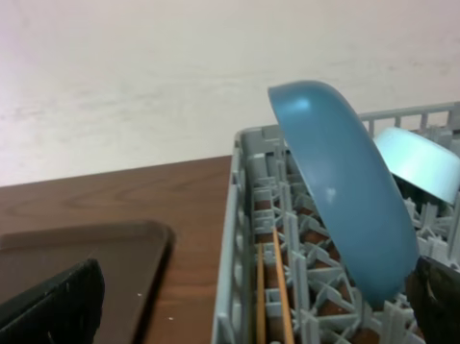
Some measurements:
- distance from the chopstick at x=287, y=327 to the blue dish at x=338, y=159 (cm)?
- 16.5 cm.
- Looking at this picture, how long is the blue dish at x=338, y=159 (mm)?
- 155 mm.
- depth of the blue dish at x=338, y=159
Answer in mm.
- 187 mm.
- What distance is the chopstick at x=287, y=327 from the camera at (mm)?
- 268 mm.
